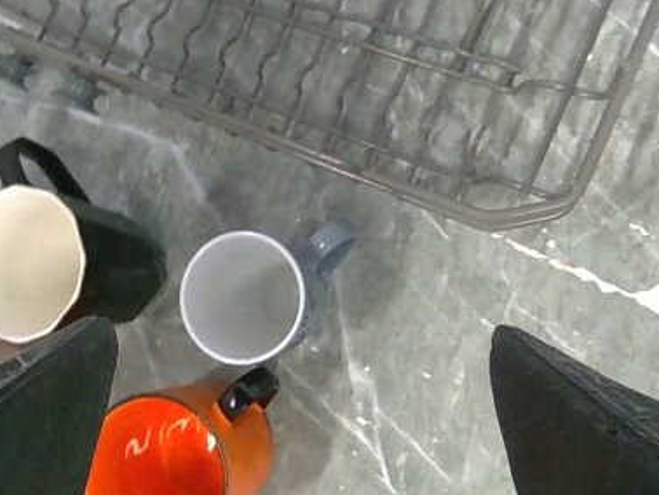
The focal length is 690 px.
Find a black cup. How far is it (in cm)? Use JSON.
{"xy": [124, 276], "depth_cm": 39.5}
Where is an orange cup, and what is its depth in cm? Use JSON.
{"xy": [182, 459], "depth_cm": 43.9}
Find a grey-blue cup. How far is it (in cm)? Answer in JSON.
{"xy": [251, 291], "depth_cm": 42.4}
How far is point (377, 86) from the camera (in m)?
0.43
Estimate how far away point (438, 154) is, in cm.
41.7
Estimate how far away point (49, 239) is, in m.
0.39
